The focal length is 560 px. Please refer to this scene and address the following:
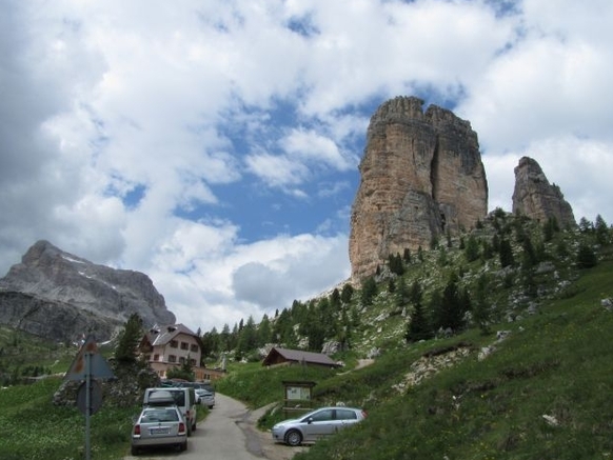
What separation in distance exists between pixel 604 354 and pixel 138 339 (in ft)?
102

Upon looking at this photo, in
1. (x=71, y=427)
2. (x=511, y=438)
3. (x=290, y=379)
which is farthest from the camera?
(x=290, y=379)

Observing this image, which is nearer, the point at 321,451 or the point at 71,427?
the point at 321,451

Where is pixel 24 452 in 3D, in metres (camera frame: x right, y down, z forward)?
(-9.73, 7.68, 19.52)

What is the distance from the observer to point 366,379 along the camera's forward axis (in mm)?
36331

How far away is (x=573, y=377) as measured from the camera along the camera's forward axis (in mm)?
14419

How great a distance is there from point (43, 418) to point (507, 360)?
25155 mm

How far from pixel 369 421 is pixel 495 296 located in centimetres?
4963

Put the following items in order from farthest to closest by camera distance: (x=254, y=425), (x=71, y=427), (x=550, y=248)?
1. (x=550, y=248)
2. (x=254, y=425)
3. (x=71, y=427)

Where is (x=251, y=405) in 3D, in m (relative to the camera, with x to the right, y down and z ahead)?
(-4.66, 14.83, 47.61)

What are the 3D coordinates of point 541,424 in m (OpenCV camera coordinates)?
(5.13, 4.25, 12.31)

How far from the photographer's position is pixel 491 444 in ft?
41.0

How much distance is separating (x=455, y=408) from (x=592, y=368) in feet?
12.8

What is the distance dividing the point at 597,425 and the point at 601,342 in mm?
6483

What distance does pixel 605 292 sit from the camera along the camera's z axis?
42096mm

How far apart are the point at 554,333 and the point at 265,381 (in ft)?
111

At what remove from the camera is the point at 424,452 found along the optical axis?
45.5 ft

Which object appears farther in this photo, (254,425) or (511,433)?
(254,425)

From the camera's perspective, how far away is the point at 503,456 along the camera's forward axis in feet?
38.2

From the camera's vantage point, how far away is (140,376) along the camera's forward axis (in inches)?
1355

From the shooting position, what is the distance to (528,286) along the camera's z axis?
199 ft

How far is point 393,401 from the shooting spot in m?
20.6

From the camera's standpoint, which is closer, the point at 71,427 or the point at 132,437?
the point at 132,437
